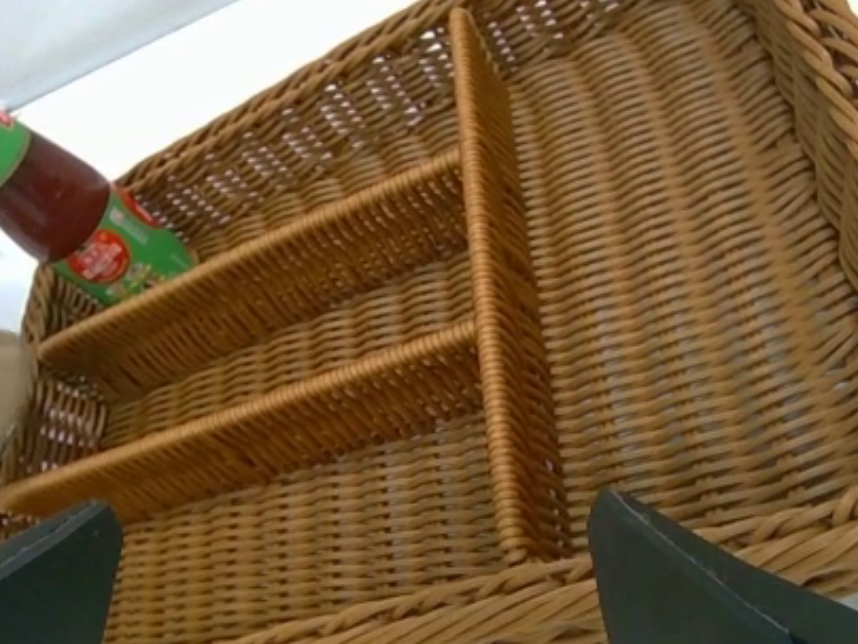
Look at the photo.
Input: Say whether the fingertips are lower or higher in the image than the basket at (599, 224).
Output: lower
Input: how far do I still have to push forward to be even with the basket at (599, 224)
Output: 7.4 inches
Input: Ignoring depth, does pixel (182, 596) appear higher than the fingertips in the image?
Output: no
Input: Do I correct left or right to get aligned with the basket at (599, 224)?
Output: right
